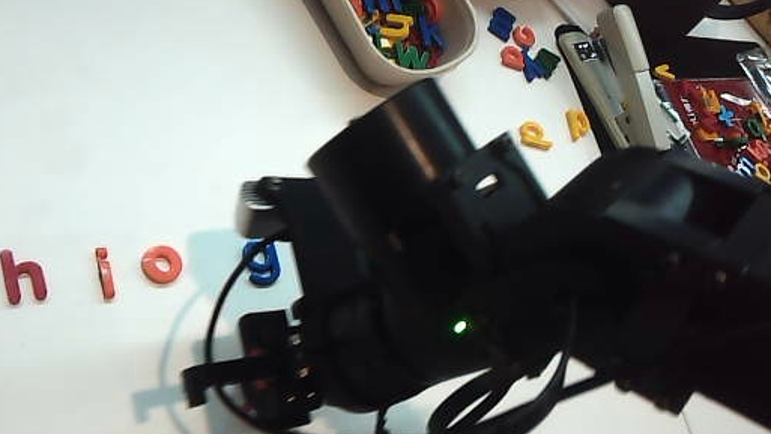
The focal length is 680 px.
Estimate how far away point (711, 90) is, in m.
0.78
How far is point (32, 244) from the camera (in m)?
0.41
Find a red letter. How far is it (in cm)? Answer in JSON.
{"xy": [158, 253], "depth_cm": 43.3}
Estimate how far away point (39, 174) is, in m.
0.42
